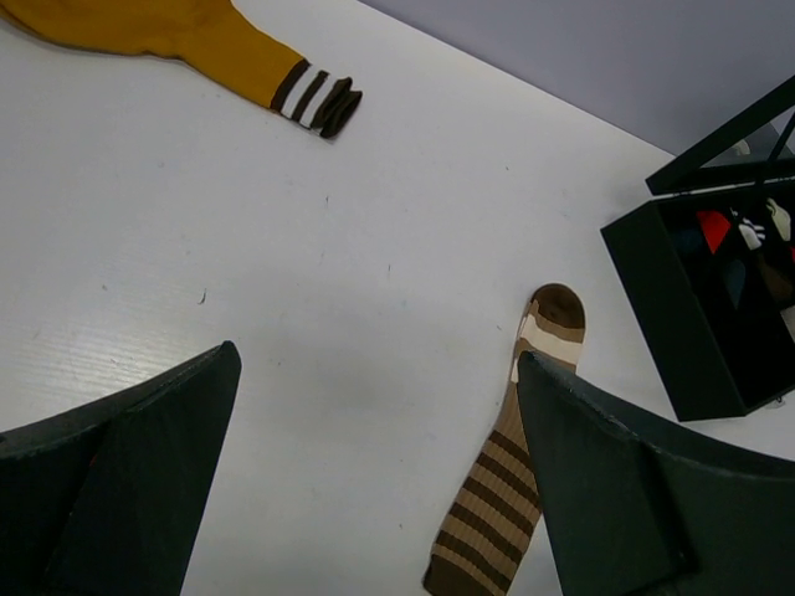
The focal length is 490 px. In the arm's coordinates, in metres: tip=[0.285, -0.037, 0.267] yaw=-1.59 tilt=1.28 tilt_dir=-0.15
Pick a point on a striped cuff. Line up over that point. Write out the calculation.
Striped cuff: pixel (316, 99)
Where the gripper would land: (253, 435)
Gap right in the picture ≈ 0.021 m
Gap up in the picture ≈ 0.319 m
Picture right, in the arm's axes = (cos(yaw), sin(yaw)) = (cos(-1.59), sin(-1.59)) = (-0.019, -1.000)
Picture up, in the arm's axes = (-sin(yaw), cos(yaw)) = (1.000, -0.019)
Move = gap right · picture right + gap up · picture up = 0.021 · (-0.019, -1.000) + 0.319 · (1.000, -0.019) = (0.319, -0.027) m
Goal = tip + move = (0.285, -0.037) + (0.319, -0.027) = (0.604, -0.064) m
Distance to move = √(0.319² + (-0.027)²) = 0.320 m
Already lined up (within 0.02 m)? 0.320 ≥ 0.02, so no
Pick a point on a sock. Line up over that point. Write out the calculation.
Sock: pixel (481, 543)
Where the gripper would land: (253, 435)
Gap right in the picture ≈ 0.196 m
Gap up in the picture ≈ -0.078 m
Picture right, in the arm's axes = (cos(yaw), sin(yaw)) = (cos(-1.59), sin(-1.59)) = (-0.019, -1.000)
Picture up, in the arm's axes = (-sin(yaw), cos(yaw)) = (1.000, -0.019)
Move = gap right · picture right + gap up · picture up = 0.196 · (-0.019, -1.000) + (-0.078) · (1.000, -0.019) = (-0.082, -0.195) m
Goal = tip + move = (0.285, -0.037) + (-0.082, -0.195) = (0.203, -0.232) m
Distance to move = √((-0.082)² + (-0.195)²) = 0.212 m
Already lined up (within 0.02 m)? 0.212 ≥ 0.02, so no
